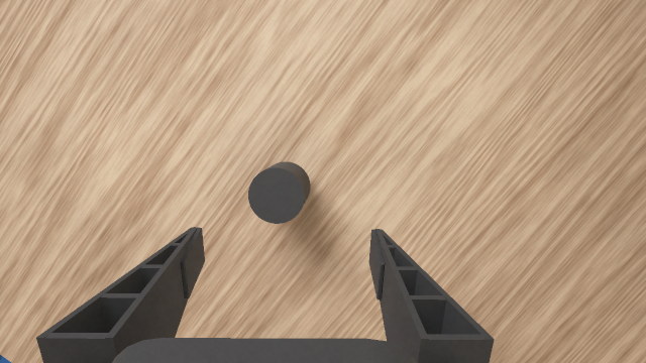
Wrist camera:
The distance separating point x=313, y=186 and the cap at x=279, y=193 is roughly 1.3in.
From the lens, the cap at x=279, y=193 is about 7.5in away.
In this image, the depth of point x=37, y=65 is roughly 8.7in.
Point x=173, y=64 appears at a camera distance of 8.5in.
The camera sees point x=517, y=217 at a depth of 8.5in.
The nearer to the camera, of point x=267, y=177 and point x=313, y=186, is point x=267, y=177.
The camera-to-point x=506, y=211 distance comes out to 8.5in.
